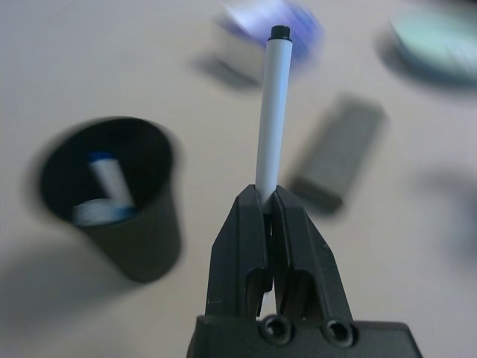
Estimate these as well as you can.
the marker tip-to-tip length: 6.7 cm
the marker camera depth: 11.4 cm
